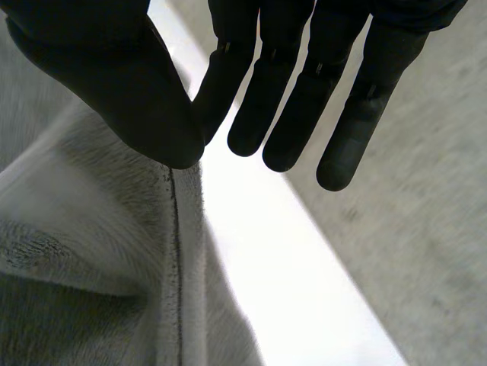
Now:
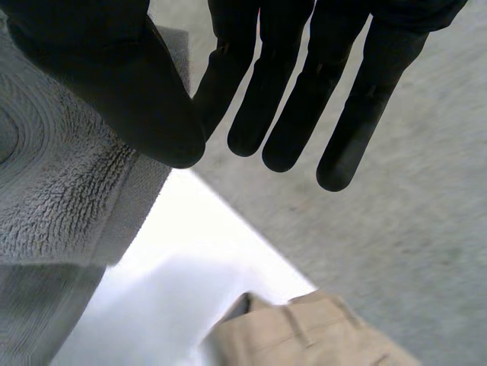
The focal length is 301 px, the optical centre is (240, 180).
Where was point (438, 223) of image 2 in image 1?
out of view
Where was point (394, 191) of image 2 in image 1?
out of view
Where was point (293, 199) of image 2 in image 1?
[440, 291]
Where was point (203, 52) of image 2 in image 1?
hidden
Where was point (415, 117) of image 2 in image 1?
out of view
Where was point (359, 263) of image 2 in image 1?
out of view
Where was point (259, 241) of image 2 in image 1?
[379, 329]
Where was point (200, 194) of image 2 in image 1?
[322, 252]
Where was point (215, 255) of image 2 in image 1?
[344, 348]
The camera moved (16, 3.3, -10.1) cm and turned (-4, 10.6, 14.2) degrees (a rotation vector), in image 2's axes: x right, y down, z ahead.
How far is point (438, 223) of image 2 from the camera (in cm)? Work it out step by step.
Same point in image 1: out of view, so can't triangulate
Depth by eye ≈ 59.8 cm
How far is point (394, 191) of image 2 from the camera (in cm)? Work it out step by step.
Same point in image 1: out of view, so can't triangulate
Depth by eye ≈ 61.2 cm
